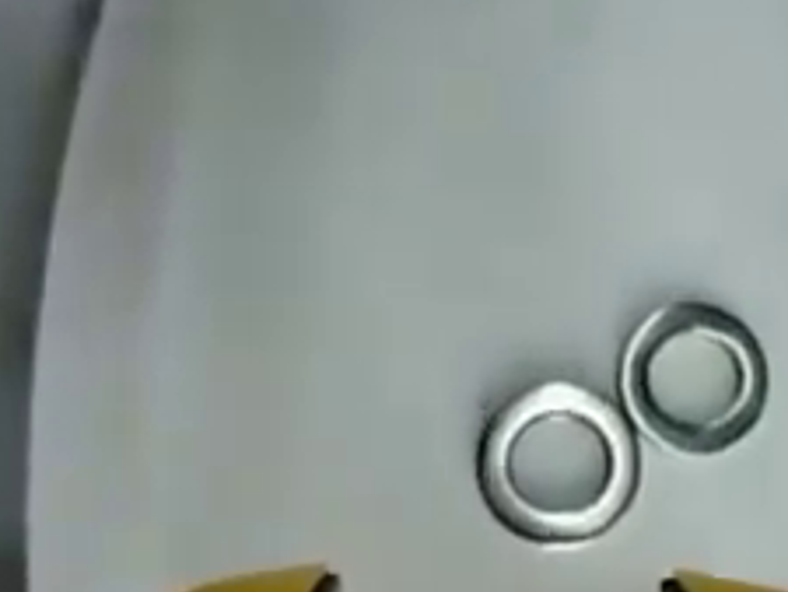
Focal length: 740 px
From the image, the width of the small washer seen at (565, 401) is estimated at 3.4 centimetres.
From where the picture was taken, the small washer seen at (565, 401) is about 16.0 centimetres away.
